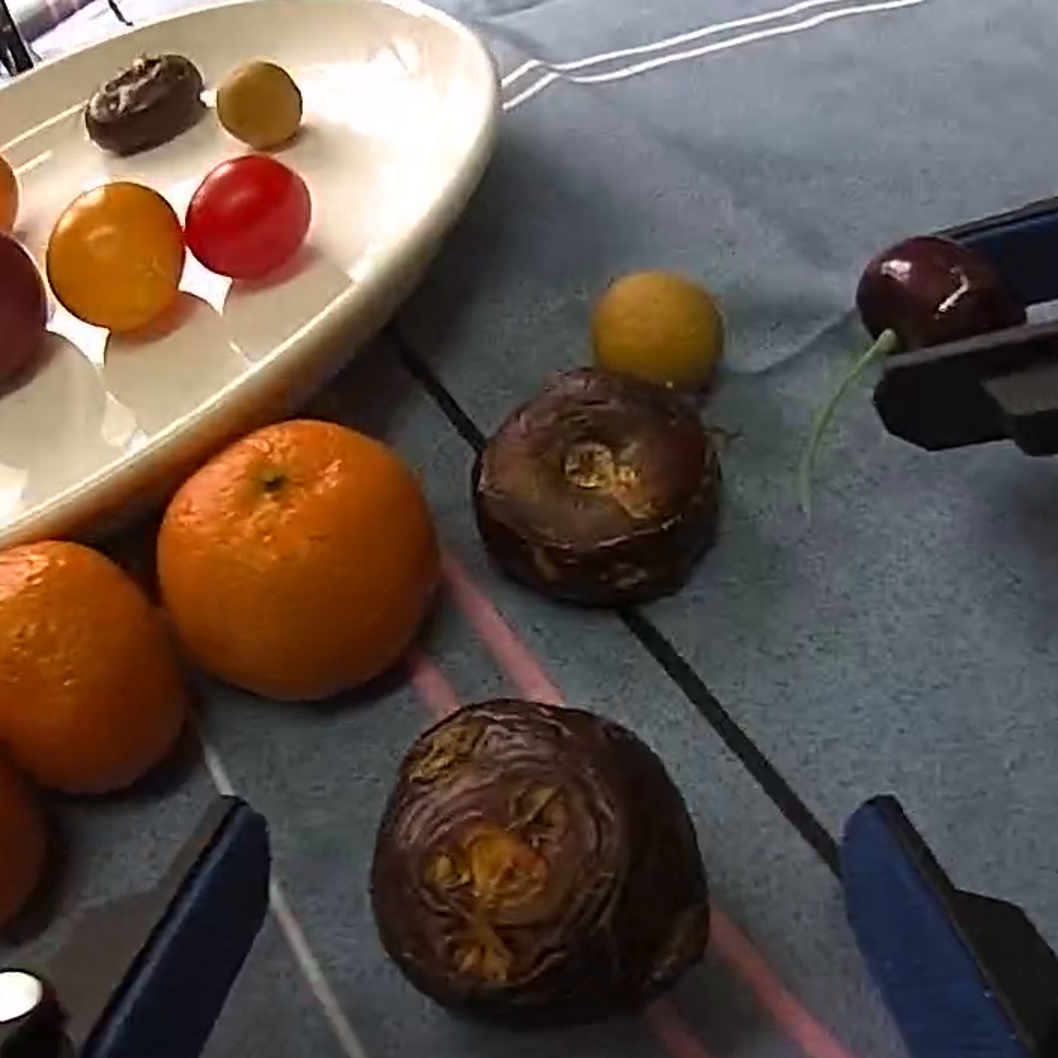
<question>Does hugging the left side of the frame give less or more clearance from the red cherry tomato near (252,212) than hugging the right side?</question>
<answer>less</answer>
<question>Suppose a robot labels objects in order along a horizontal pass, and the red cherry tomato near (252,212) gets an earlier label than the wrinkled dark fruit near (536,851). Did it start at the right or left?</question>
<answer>left</answer>
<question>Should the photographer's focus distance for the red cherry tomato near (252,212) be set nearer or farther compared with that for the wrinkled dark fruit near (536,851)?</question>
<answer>farther</answer>
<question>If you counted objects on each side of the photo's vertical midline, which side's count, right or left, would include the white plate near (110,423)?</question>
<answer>left</answer>
